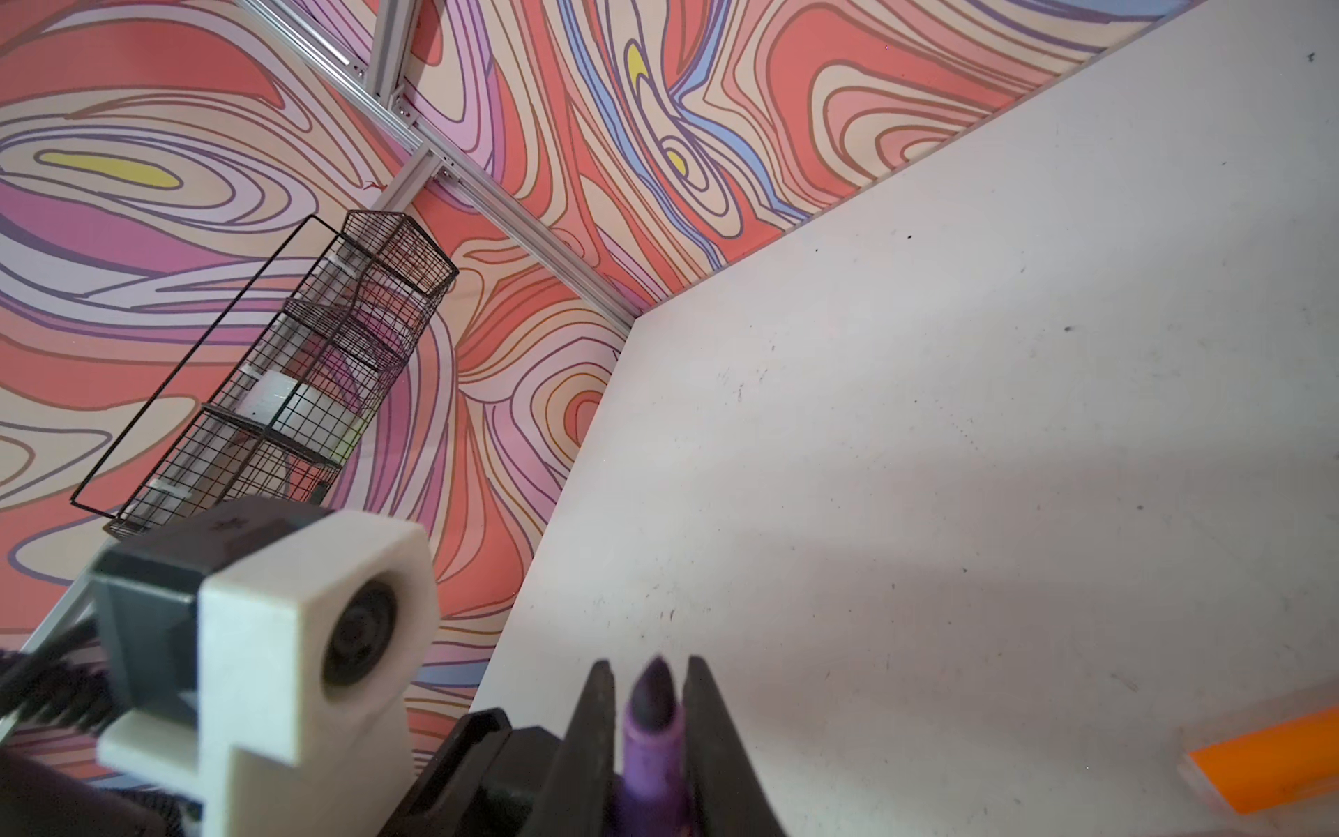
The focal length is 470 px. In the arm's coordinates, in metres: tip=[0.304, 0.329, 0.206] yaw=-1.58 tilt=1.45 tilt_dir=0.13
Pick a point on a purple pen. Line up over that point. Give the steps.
Purple pen: at (655, 732)
Where the gripper would land: (636, 684)
Gap right in the image ≈ 0.015 m
Gap up in the image ≈ -0.015 m
Image right, in the arm's axes = (cos(yaw), sin(yaw)) = (cos(-1.58), sin(-1.58)) = (-0.009, -1.000)
Image up, in the arm's axes = (-sin(yaw), cos(yaw)) = (1.000, -0.009)
Move = gap right × image right + gap up × image up = 0.015 × (-0.009, -1.000) + (-0.015) × (1.000, -0.009) = (-0.015, -0.015) m
Target = tip + move = (0.304, 0.329) + (-0.015, -0.015) = (0.289, 0.314) m
Length of the move = √((-0.015)² + (-0.015)²) = 0.021 m
Lined up before moving (within 0.02 m)? 0.021 ≥ 0.02, so no
